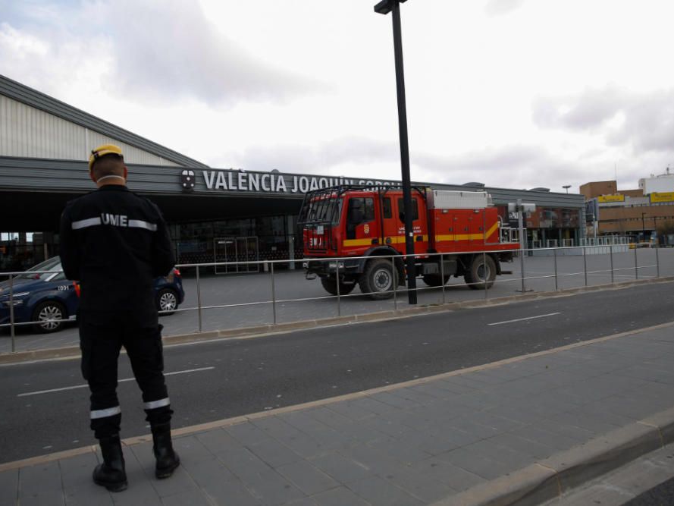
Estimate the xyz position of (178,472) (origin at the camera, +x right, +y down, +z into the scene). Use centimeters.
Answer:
(-104, 144, 335)

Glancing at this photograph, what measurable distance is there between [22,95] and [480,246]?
77.3 feet

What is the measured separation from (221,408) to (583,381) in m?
3.72

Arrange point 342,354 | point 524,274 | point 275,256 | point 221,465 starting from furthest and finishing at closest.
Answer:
1. point 275,256
2. point 524,274
3. point 342,354
4. point 221,465

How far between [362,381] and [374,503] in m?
3.10

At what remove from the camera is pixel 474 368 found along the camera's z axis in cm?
602

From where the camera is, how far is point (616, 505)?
10.6ft

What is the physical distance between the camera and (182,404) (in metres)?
5.35

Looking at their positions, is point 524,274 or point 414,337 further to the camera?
point 524,274

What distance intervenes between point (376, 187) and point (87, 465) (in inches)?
495

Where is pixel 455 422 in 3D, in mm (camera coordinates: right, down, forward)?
(963, 1384, 4192)

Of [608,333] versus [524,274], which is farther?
[524,274]

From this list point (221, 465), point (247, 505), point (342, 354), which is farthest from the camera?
point (342, 354)

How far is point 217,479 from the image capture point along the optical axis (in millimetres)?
3254

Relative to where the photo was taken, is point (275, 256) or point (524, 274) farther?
point (275, 256)

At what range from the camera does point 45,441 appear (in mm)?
4390

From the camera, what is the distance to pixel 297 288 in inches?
720

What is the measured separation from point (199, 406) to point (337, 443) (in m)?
2.07

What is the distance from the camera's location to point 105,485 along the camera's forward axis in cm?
316

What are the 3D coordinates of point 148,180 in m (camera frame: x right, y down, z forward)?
(-8.72, -3.36, 23.58)

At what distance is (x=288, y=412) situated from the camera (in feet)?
15.0

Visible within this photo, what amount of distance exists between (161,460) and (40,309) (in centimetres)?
876

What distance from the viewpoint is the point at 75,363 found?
7995mm
